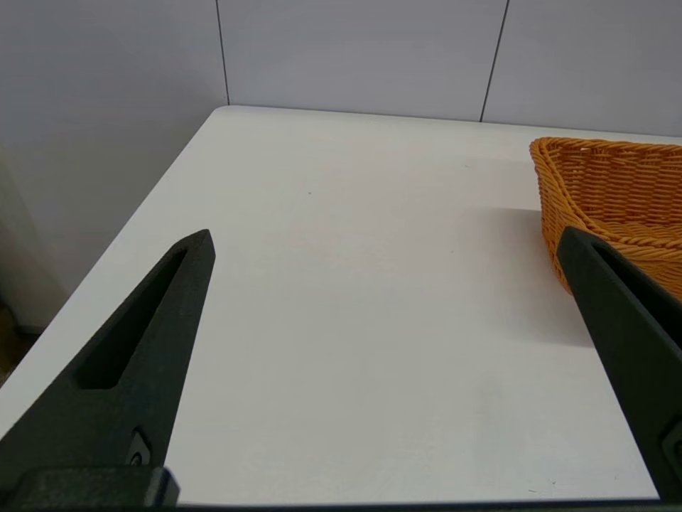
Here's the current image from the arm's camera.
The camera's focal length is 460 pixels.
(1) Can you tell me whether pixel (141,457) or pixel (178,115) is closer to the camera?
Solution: pixel (141,457)
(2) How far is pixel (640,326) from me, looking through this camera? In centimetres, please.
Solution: 8.7
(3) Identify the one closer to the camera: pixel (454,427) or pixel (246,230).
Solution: pixel (454,427)
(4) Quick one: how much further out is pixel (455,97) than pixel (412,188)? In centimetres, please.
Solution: 14.7
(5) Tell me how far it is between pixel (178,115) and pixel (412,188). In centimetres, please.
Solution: 42.4
